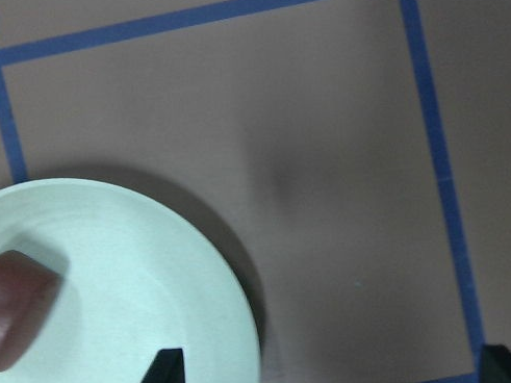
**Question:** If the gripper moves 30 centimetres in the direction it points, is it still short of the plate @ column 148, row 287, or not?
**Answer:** no

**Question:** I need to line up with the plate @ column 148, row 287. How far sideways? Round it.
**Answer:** left: 0.10 metres

